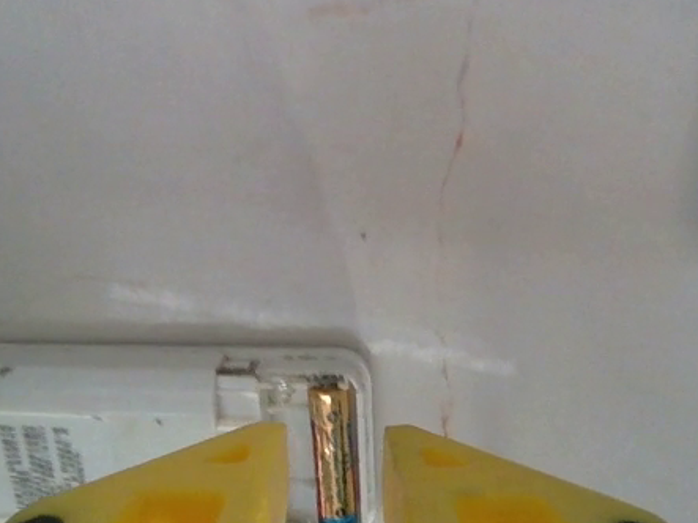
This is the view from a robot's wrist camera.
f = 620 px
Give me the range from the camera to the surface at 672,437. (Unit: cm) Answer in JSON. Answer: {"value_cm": 15.8}
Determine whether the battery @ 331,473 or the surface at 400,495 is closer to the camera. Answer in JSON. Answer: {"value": "surface at 400,495"}
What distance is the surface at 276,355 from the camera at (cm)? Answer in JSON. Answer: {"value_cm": 15.6}
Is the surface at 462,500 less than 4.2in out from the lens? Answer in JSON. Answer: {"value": true}
